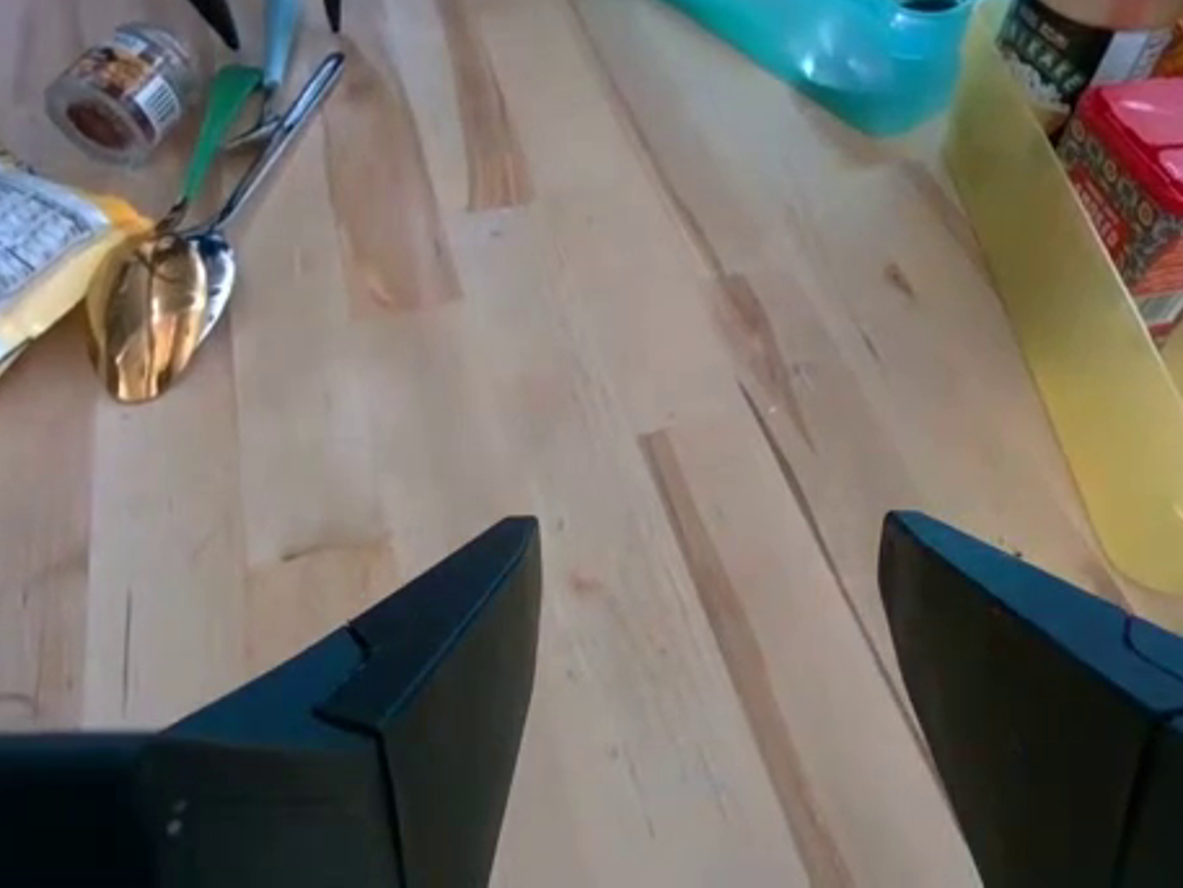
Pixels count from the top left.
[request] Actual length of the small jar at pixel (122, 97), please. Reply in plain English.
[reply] The maximum extent of the small jar at pixel (122, 97) is roughly 0.061 m.
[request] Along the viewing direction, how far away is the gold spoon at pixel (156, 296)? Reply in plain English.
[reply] The picture puts the gold spoon at pixel (156, 296) at a depth of 0.307 m.
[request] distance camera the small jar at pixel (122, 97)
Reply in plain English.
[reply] The small jar at pixel (122, 97) appears at a camera distance of 0.344 m.
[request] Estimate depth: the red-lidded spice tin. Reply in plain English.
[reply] The depth at the red-lidded spice tin is 0.268 m.
